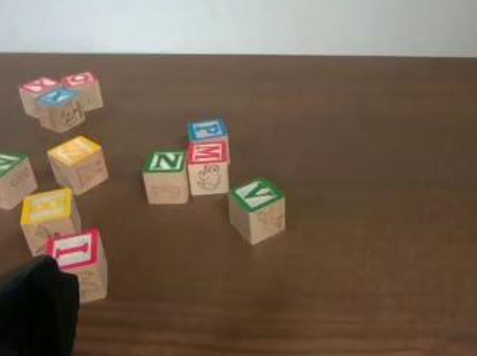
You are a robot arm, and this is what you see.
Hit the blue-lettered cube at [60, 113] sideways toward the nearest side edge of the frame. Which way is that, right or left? left
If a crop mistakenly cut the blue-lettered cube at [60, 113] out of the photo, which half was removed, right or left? left
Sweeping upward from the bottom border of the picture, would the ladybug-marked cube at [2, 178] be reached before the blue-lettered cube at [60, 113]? yes
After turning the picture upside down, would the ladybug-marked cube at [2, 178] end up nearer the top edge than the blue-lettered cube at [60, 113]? yes
